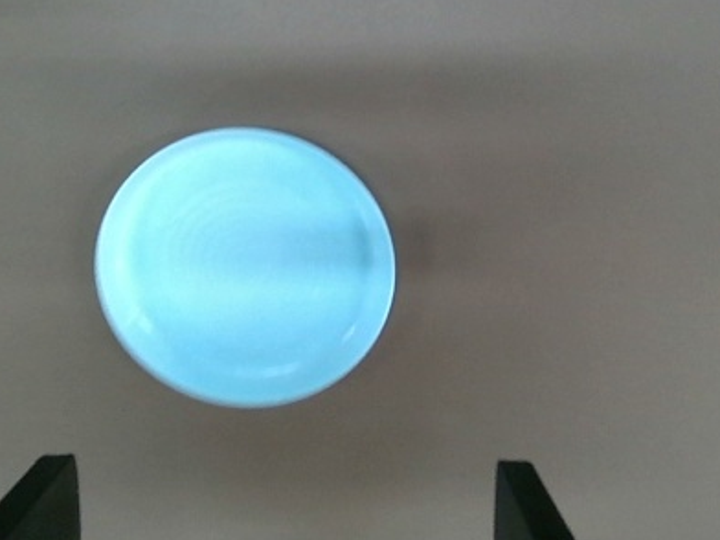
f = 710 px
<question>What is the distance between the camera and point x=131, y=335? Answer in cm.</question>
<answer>45.8 centimeters from the camera.</answer>
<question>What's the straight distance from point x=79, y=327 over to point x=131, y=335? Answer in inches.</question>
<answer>About 1.5 inches, straight-line.</answer>
